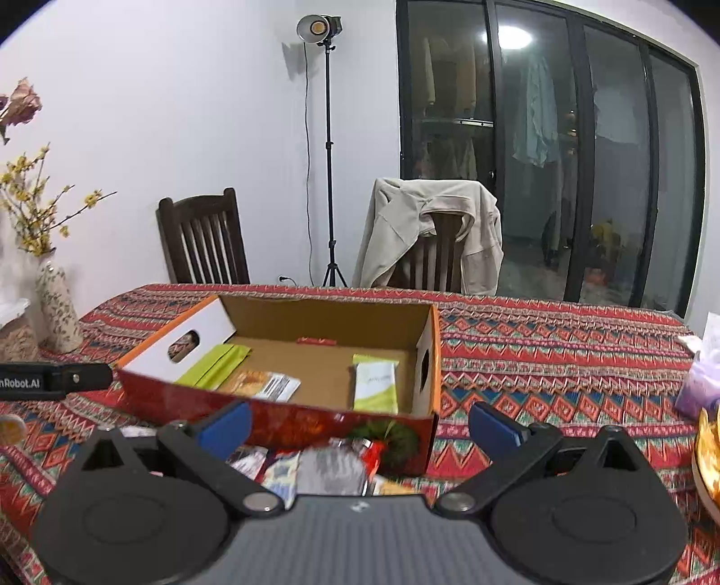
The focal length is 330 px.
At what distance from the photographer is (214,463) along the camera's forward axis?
0.07 m

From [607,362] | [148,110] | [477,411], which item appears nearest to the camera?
[477,411]

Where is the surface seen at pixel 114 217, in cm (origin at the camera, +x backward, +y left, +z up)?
(-64.5, 62.7, 27.5)

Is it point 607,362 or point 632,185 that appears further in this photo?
point 632,185

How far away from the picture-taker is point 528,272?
2108 mm

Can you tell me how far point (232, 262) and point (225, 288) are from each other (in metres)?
0.51

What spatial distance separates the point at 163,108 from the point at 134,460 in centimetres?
109.0

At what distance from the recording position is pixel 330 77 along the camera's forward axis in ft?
4.81

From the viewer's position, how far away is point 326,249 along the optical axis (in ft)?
6.13

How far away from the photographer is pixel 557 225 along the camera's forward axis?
1.92 metres

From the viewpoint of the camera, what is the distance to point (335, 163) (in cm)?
167.9

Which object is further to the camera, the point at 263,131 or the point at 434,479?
the point at 263,131

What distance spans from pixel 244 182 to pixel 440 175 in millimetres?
1223

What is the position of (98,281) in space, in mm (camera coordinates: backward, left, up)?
(-626, 640, 106)

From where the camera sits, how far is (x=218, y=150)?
40.49 inches

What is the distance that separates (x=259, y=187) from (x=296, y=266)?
51.5 cm

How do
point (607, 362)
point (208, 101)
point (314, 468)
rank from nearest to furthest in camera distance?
point (314, 468) < point (607, 362) < point (208, 101)

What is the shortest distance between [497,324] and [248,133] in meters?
1.26

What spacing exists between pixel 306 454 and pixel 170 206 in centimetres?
88.1

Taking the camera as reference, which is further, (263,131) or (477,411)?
(263,131)

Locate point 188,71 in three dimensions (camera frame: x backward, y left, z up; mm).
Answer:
(-756, 573, 841)

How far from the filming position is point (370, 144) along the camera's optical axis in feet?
5.45

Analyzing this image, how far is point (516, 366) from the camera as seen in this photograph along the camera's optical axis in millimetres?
408
